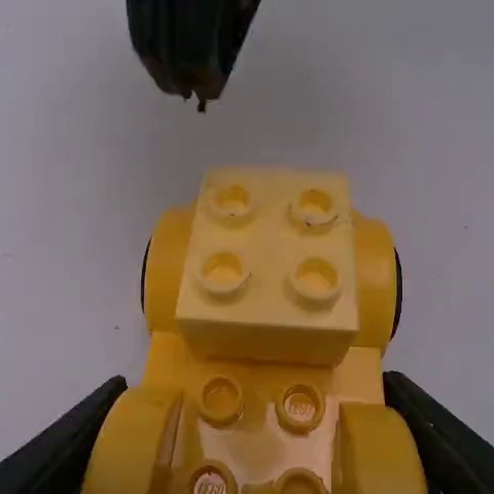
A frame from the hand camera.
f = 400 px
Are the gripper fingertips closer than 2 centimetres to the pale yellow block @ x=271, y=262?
No
